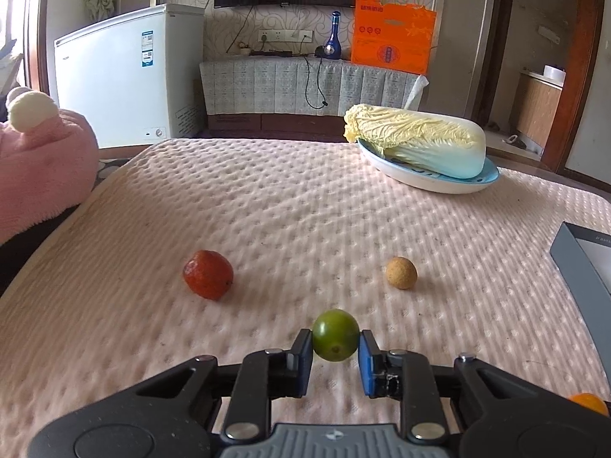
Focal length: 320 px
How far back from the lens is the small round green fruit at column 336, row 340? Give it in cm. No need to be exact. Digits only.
14
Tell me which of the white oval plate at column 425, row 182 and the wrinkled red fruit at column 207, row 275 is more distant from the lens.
white oval plate
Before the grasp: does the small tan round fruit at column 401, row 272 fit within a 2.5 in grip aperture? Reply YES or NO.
YES
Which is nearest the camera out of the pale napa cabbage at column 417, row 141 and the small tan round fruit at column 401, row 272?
small tan round fruit
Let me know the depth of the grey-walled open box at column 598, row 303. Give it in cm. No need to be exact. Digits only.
20
